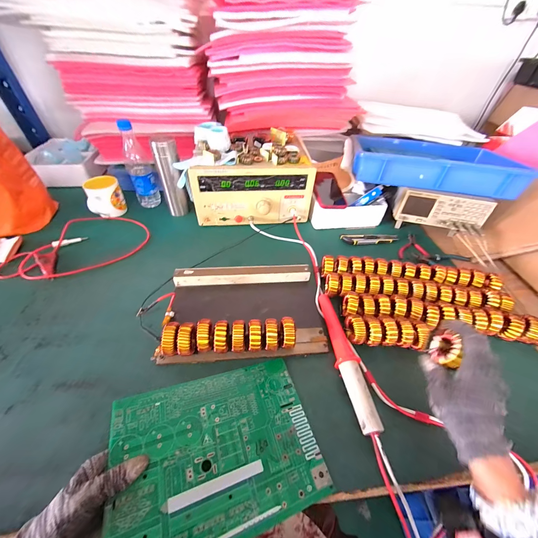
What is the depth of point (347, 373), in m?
0.399
